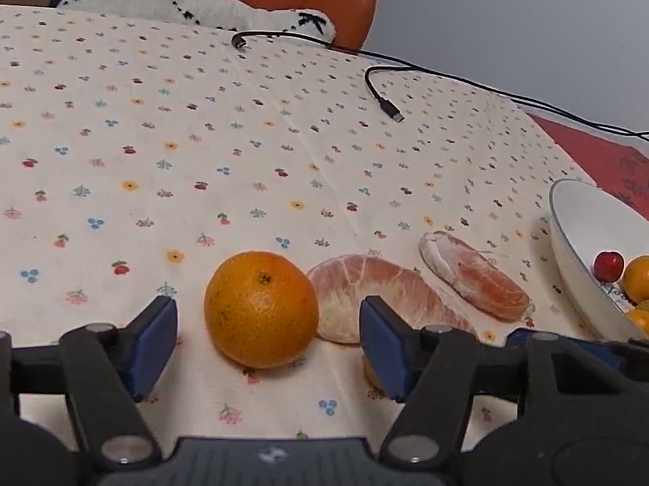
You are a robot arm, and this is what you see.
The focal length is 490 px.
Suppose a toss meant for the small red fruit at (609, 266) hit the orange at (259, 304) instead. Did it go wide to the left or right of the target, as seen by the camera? left
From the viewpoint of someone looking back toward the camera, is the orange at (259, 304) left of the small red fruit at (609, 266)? no
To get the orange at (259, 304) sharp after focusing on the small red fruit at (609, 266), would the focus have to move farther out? no
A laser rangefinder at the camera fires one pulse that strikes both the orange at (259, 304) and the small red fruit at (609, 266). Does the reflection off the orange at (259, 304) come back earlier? yes
